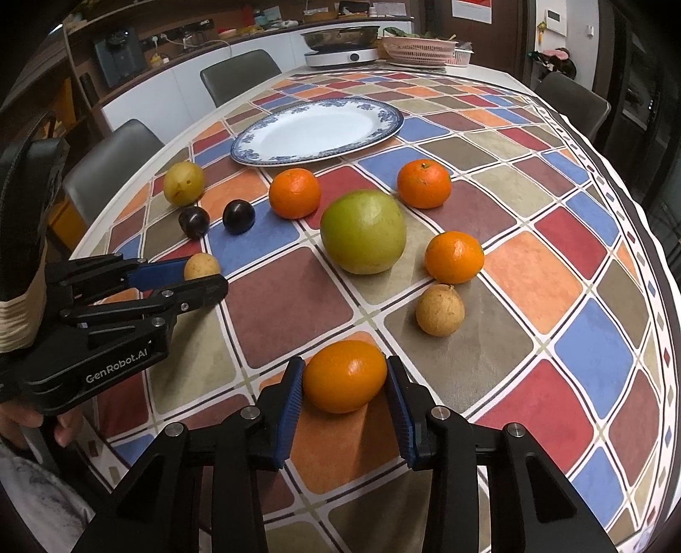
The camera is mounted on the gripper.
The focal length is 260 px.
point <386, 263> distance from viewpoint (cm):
13.6
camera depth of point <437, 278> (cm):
14.3
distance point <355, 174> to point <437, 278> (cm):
13.2
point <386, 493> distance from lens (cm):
9.3
